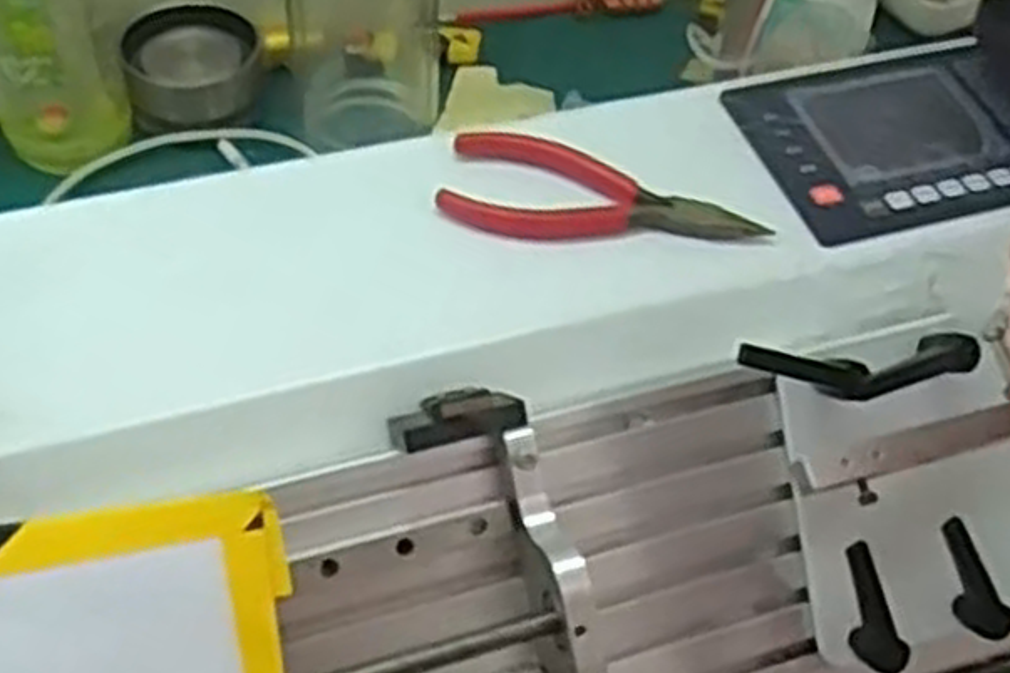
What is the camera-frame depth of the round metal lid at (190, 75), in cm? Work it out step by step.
Edge pixels: (121, 66), (262, 66)
Real span across the view ~ 7.8 cm
Apparent span = 262 - 121 = 141 px
Focal length ~ 1230 px
Depth = focal length * real span / apparent span = 1230 * 7.8 / 141 = 68.0 cm
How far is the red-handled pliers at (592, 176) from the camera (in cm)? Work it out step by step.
Edge pixels: (455, 152), (774, 233)
Real span across the view ~ 12.8 cm
Apparent span = sqrt((774 - 455)**2 + (233 - 152)**2) = 329 px
Depth = focal length * real span / apparent span = 1230 * 12.8 / 329 = 47.9 cm
